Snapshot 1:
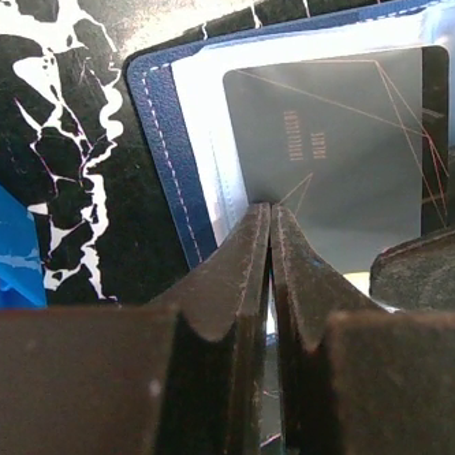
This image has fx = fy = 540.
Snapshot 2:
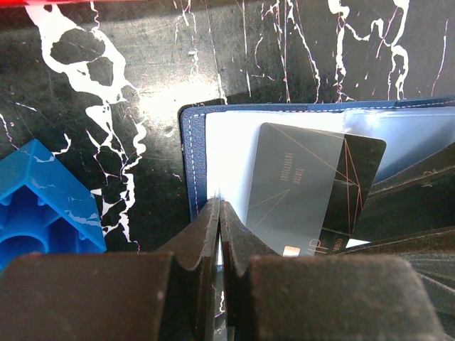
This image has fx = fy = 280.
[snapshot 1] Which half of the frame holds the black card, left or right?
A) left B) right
B)
